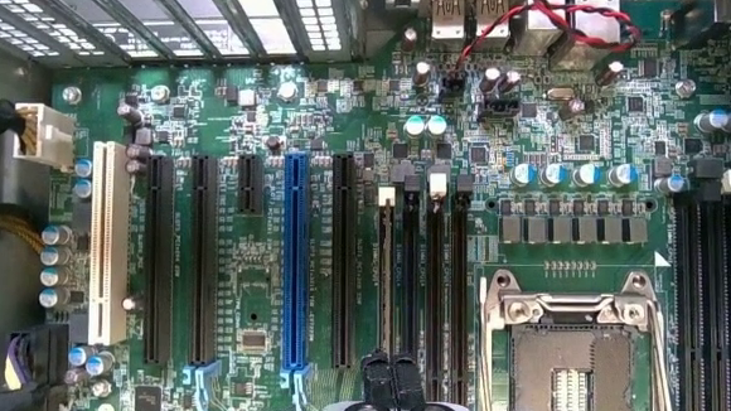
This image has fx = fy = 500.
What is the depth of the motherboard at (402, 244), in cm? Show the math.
Actual size: about 27.0 cm
Opposite edges: (44, 260), (675, 232)
Size in the image = sqrt((675 - 44)^2 + (260 - 232)^2) = 632 px
Distance from the camera = focal length * actual size / size in the image = 500 * 27.0 / 632 = 21.4 cm
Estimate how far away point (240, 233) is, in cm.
21.9
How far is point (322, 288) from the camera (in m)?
0.21
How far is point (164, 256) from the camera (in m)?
0.22
